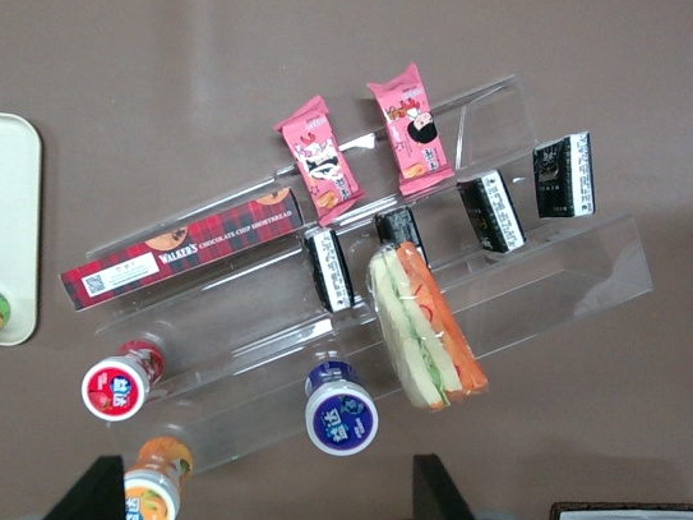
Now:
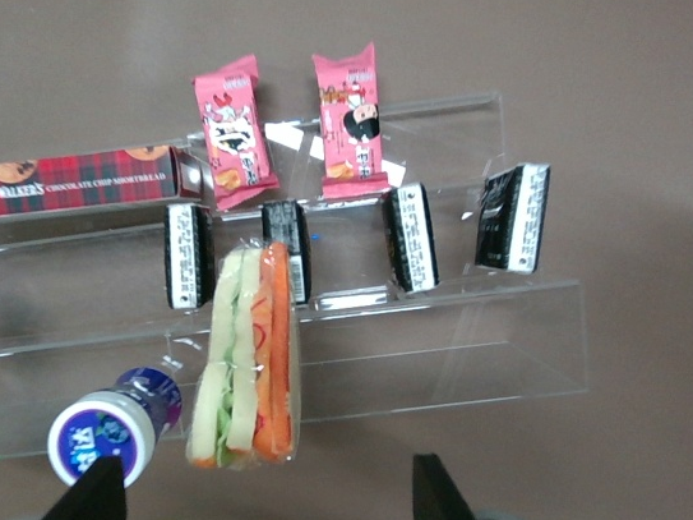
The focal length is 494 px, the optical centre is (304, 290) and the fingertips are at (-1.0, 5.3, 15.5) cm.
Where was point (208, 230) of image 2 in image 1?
[340, 245]
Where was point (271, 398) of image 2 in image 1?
[458, 352]
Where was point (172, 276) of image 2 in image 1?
[327, 288]
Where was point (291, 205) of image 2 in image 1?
[405, 210]
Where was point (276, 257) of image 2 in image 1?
[412, 253]
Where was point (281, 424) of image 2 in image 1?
[473, 367]
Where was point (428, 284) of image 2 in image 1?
[519, 242]
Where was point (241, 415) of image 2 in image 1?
[445, 369]
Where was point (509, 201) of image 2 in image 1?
[564, 165]
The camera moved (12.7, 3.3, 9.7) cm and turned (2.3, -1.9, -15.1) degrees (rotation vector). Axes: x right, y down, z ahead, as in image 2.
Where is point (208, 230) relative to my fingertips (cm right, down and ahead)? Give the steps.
Match in image 1: (340, 245)
Lens distortion: small
With the camera's turn undone = (340, 245) rotated by (-2.3, 1.9, 15.1) degrees = (364, 278)
Parallax in x = 364 - 208 = 156 px
Pixels from centre = 364 - 304 = 60 px
Depth = (focal length * move right - pixels from centre * move ahead) / parallax = (494 * 12.7 - 60 * 9.7) / 156 = (6273.8 - 582) / 156 = 5691.8 / 156 = 36.5 cm
Right of the camera = (x - centre x) * depth / focal length = (208 - 304) * 36.5 / 494 = -7.1 cm
Down from the camera = (y - centre y) * depth / focal length = (230 - 290) * 36.5 / 494 = -4.4 cm
From the fingertips = (right, down, depth) - fingertips = (-7.1, -4.4, 36.5) - (-1.0, 5.3, 15.5) = (-6.1, -9.7, 21.0) cm
Would closing now pinch that exact spot? no
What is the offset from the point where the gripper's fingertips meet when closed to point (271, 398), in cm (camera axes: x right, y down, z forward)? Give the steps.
Match in image 1: (458, 352)
Lens distortion: small
With the camera's turn undone = (458, 352) rotated by (-2.3, 1.9, 15.1) degrees = (453, 414)
Parallax in x = 453 - 271 = 182 px
Pixels from centre = 453 - 304 = 149 px
Depth = (focal length * move right - pixels from centre * move ahead) / parallax = (494 * 12.7 - 149 * 9.7) / 182 = (6273.8 - 1445.3) / 182 = 4828.5 / 182 = 26.5 cm
Right of the camera = (x - centre x) * depth / focal length = (271 - 304) * 26.5 / 494 = -1.8 cm
Down from the camera = (y - centre y) * depth / focal length = (398 - 290) * 26.5 / 494 = 5.8 cm
From the fingertips = (right, down, depth) - fingertips = (-1.8, 5.8, 26.5) - (-1.0, 5.3, 15.5) = (-0.8, 0.5, 11.0) cm
Would closing now pinch that exact spot? no
